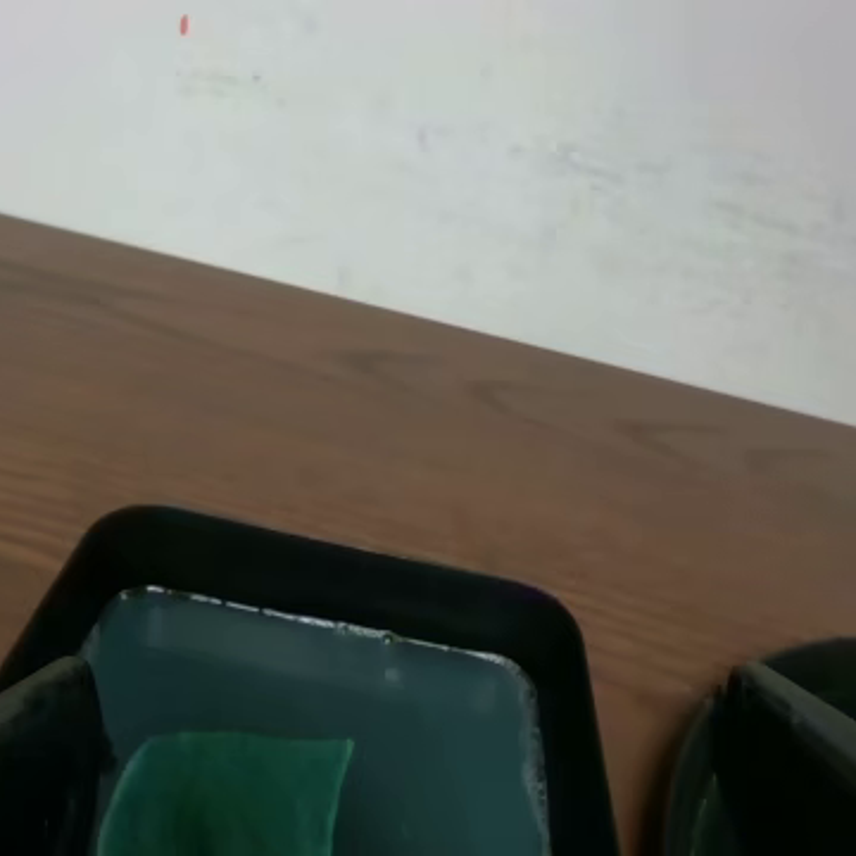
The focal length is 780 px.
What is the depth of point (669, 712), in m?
0.327
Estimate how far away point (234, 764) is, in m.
0.226
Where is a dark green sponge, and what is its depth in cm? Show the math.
Location: (222, 795)
Opposite edges: (115, 794), (338, 794)
Size in pixels = 338 - 115 = 223 px
Physical size ≈ 6.3 cm
Distance = focal length · physical size / size in pixels = 780 · 6.3 / 223 = 22.0 cm
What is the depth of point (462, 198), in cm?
55.7
